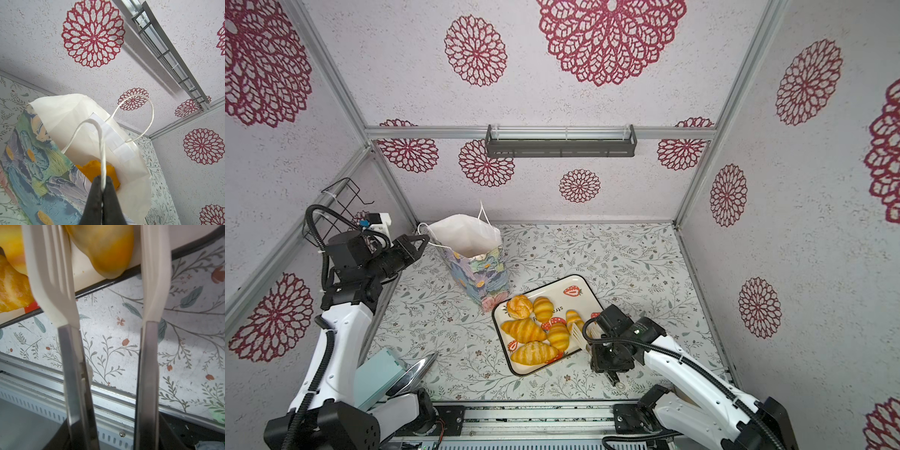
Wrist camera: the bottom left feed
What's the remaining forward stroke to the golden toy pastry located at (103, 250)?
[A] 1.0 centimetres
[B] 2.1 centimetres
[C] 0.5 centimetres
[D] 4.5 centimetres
[D] 4.5 centimetres
